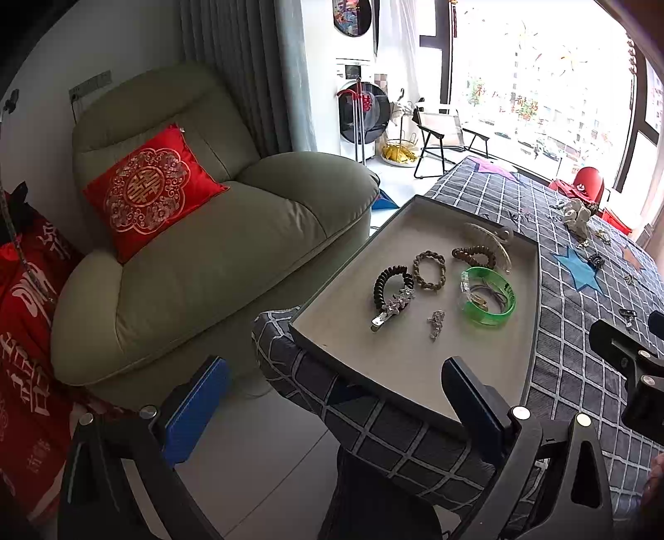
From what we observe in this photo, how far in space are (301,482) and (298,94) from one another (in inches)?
48.20

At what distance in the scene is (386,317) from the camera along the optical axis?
0.24m

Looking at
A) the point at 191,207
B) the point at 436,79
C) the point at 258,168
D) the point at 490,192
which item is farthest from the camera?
the point at 436,79

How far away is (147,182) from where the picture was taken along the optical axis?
0.58 m

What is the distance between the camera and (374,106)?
153.7cm

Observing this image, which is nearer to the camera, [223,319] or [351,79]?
[223,319]

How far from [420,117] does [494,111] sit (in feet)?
2.68

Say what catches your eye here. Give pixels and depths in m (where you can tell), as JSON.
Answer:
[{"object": "red cushion", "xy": [150, 187], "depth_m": 0.588}, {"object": "green armchair", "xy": [207, 249], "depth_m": 0.510}, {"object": "shallow grey tray", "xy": [332, 290], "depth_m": 0.255}, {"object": "green bangle", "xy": [488, 297]}, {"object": "silver clip", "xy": [397, 303], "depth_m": 0.243}]

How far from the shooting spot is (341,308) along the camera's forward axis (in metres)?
0.26

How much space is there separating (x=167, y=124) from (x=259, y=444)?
3.692ft

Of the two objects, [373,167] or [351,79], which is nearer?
[351,79]

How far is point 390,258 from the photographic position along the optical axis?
0.31m

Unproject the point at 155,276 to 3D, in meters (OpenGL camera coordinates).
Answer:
(-0.404, 0.018, -0.474)

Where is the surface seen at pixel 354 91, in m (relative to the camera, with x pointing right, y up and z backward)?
(0.097, 0.948, -0.999)

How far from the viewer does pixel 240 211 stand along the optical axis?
588mm

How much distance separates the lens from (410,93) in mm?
1624

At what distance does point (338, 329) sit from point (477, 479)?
0.19 m

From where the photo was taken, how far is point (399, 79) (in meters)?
1.57
